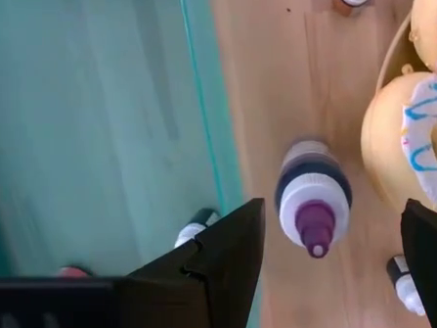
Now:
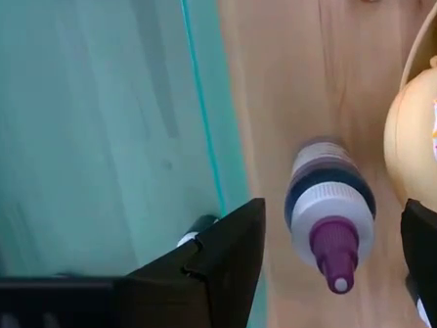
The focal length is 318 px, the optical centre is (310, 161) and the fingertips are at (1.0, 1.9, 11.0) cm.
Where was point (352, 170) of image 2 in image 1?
[333, 164]
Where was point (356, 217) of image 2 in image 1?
[334, 200]
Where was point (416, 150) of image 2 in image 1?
[388, 146]
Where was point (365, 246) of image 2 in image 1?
[340, 224]
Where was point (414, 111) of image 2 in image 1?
[386, 112]
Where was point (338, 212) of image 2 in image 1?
[319, 196]
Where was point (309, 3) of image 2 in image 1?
[296, 17]
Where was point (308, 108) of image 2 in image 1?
[296, 110]
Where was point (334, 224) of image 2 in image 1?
[315, 206]
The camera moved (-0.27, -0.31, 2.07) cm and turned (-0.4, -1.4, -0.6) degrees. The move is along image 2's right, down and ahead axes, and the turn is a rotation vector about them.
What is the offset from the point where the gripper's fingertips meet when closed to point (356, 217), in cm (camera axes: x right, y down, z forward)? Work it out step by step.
Match in image 1: (334, 200)
Lens distortion: small
Corrected for the turn = (334, 200) rotated by (0.4, 1.4, 0.6) degrees = (341, 198)
Parallax in y = 198 - 217 = -19 px
Pixels from centre = 198 - 161 = 37 px
Depth = (focal length * move down - pixels from centre * move ahead) / parallax = (318 * (-0.31) - 37 * 2.07) / (-19) = (-98.58 - 76.59) / (-19) = -175.17 / (-19) = 9.2 cm
Right of the camera = (x - centre x) * depth / focal length = (356 - 310) * 9.2 / 318 = 1.3 cm
Down from the camera = (y - centre y) * depth / focal length = (217 - 161) * 9.2 / 318 = 1.6 cm
From the fingertips = (right, down, depth) - fingertips = (1.3, 1.6, 9.2) - (1.0, 1.9, 11.0) = (0.3, -0.3, -1.8) cm
Between the fingers? yes
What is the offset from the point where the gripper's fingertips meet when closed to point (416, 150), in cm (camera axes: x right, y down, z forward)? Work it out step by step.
Match in image 1: (388, 146)
Lens distortion: small
Corrected for the turn = (388, 146) rotated by (0.4, 1.4, 0.6) degrees = (396, 145)
Parallax in x = 396 - 416 = -20 px
Pixels from centre = 396 - 310 = 86 px
Depth = (focal length * move right - pixels from centre * move ahead) / parallax = (318 * (-0.27) - 86 * 2.07) / (-20) = (-85.86 - 178.02) / (-20) = -263.88 / (-20) = 13.2 cm
Right of the camera = (x - centre x) * depth / focal length = (416 - 310) * 13.2 / 318 = 4.4 cm
Down from the camera = (y - centre y) * depth / focal length = (150 - 161) * 13.2 / 318 = -0.5 cm
From the fingertips = (right, down, depth) - fingertips = (4.4, -0.5, 13.2) - (1.0, 1.9, 11.0) = (3.4, -2.4, 2.2) cm
Between the fingers? no
